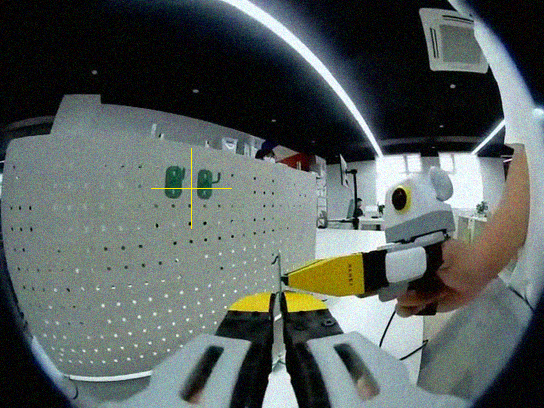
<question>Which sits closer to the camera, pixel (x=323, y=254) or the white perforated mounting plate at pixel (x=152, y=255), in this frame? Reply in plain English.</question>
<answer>The white perforated mounting plate at pixel (x=152, y=255) is nearer.</answer>
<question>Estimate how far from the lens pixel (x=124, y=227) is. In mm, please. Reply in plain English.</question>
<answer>Close to 165 mm.</answer>
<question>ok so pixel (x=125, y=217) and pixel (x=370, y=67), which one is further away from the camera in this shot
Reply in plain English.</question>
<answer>Pixel (x=370, y=67) is farther.</answer>
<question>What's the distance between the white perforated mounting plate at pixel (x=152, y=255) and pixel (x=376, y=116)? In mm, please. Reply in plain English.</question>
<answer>That's roughly 4187 mm.</answer>
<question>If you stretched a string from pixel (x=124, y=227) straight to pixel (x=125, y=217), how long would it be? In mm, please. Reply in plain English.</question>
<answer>Roughly 13 mm.</answer>
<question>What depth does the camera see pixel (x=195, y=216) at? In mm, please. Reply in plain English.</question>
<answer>Roughly 247 mm.</answer>
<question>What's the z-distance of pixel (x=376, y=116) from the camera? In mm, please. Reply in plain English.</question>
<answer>Roughly 3027 mm from the viewpoint.</answer>
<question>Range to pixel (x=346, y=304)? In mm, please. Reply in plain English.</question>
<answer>The camera is 435 mm from pixel (x=346, y=304).</answer>
